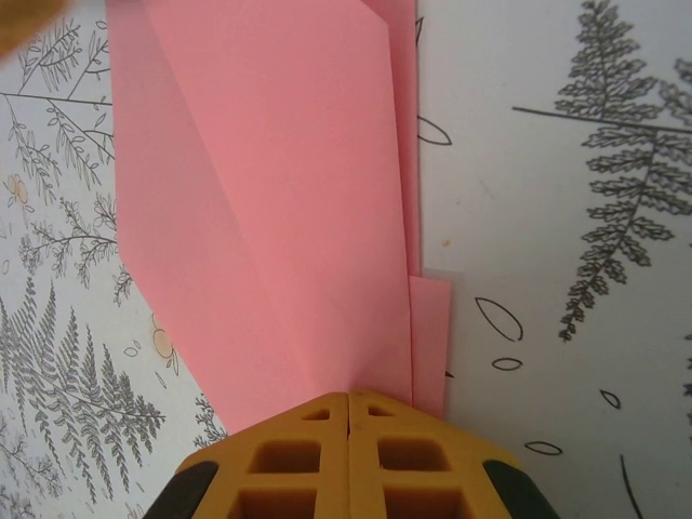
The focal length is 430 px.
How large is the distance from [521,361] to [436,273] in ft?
0.069

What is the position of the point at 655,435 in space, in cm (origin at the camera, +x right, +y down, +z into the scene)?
(4.6, 2.6, 6.3)

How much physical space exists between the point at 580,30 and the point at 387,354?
62 millimetres

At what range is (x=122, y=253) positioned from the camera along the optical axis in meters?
0.140

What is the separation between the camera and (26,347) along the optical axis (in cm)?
20.7

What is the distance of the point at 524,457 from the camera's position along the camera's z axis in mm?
75

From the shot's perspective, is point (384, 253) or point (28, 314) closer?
point (384, 253)

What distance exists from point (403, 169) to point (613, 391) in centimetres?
5.0

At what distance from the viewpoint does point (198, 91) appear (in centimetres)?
10.2

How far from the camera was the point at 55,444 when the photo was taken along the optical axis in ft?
0.679

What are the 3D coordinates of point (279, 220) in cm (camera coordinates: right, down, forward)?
(-1.5, -0.8, 9.3)

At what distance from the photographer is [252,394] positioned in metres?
0.112

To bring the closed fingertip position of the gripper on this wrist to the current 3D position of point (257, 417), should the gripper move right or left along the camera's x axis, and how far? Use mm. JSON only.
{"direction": "left", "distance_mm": 24}

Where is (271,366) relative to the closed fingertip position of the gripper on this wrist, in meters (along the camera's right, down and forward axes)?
(-0.019, -0.007, 0.012)

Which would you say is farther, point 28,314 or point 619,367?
point 28,314

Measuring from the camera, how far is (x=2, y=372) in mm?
234

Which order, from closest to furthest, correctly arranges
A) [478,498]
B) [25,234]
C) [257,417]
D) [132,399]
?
[478,498]
[257,417]
[132,399]
[25,234]

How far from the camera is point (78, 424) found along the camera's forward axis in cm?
18.7

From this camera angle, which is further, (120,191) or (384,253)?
(120,191)

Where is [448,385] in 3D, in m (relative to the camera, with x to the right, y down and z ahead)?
(0.019, 0.024, 0.081)

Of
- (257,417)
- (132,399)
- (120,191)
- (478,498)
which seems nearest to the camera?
(478,498)

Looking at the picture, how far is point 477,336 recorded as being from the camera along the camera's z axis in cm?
7.6

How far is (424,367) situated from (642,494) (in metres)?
0.038

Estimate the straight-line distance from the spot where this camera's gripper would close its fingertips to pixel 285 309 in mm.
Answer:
27

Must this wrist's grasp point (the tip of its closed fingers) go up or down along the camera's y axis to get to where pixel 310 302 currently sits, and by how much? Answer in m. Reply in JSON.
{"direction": "up", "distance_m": 0.025}

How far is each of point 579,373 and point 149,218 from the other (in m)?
0.116
